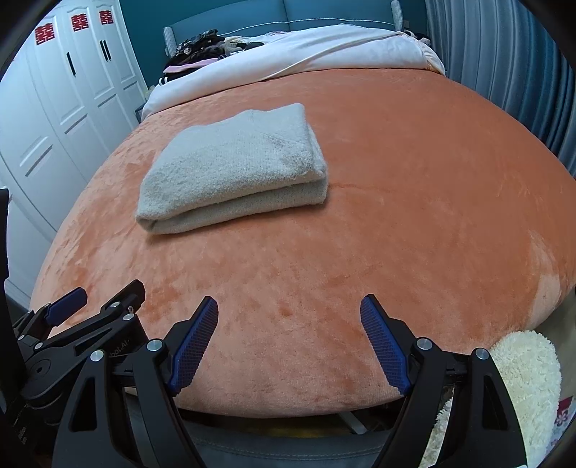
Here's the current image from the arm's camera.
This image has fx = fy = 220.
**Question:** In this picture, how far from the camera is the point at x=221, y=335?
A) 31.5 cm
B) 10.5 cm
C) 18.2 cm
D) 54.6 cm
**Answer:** C)

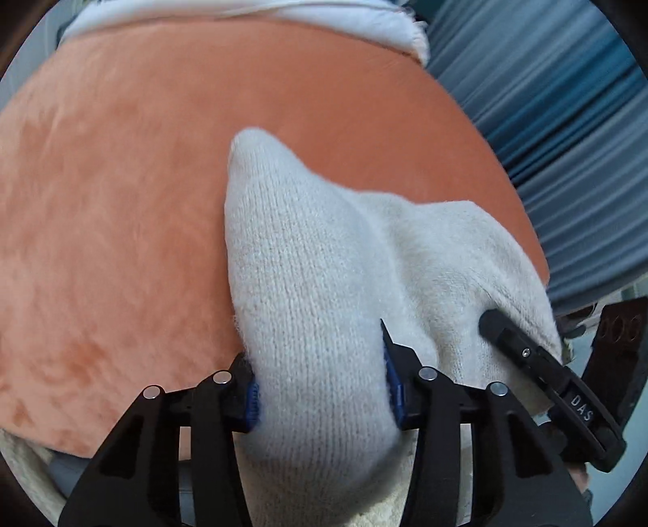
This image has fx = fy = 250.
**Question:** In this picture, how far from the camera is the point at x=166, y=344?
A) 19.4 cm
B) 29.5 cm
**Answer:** A)

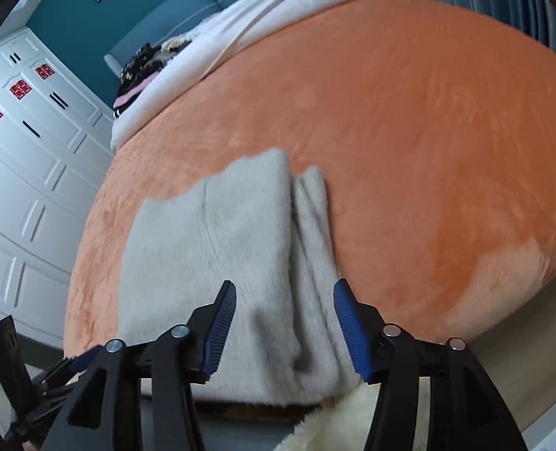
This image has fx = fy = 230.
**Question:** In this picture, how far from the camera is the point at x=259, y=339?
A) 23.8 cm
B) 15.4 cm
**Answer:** B)

